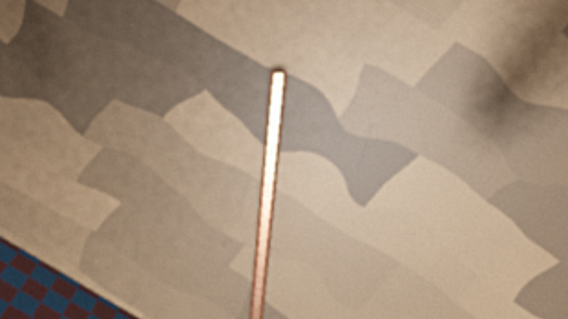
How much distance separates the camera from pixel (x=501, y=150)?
roughly 16.9 centimeters

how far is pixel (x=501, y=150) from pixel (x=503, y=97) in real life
roughly 1.3 centimeters

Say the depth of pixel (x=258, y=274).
roughly 18.1 centimeters

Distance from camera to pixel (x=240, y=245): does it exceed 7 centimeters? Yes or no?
yes

